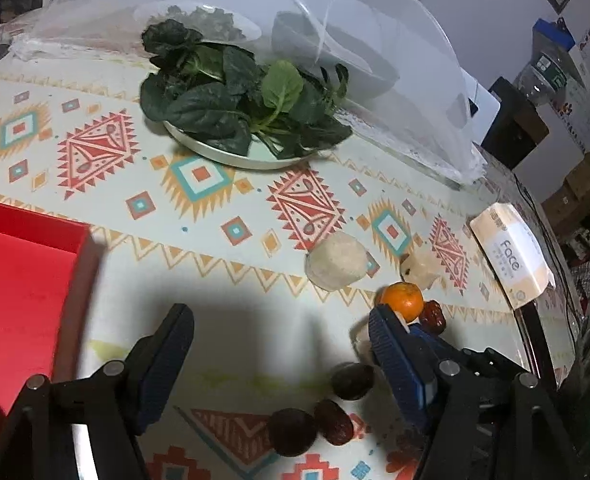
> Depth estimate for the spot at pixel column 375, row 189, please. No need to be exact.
That's 12 in.
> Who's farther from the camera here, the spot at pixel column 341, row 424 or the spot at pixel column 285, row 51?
The more distant is the spot at pixel column 285, row 51.
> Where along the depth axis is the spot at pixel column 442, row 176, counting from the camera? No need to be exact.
The depth is 16 in.
